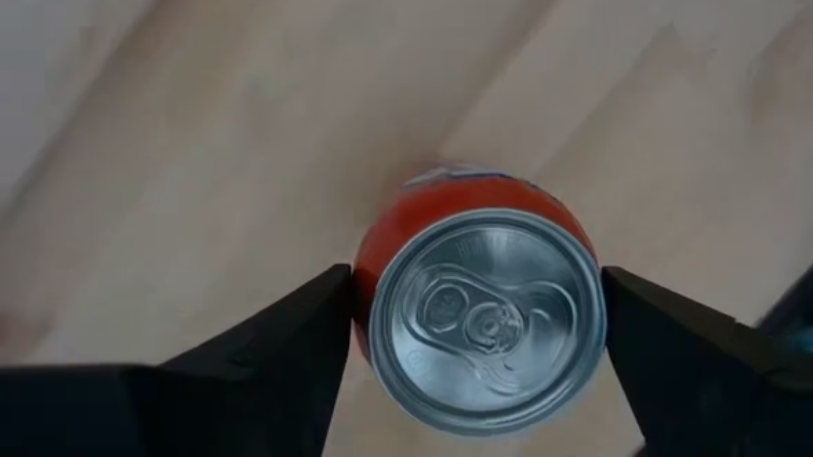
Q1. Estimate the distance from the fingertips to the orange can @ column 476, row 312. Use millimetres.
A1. 11 millimetres

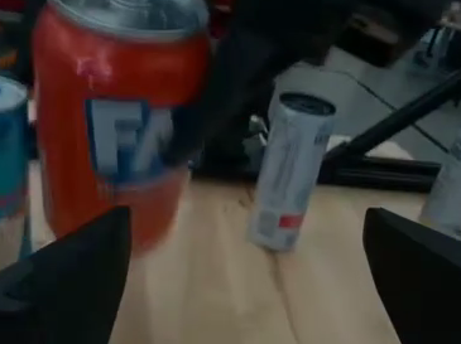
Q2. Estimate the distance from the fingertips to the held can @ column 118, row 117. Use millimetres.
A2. 59 millimetres

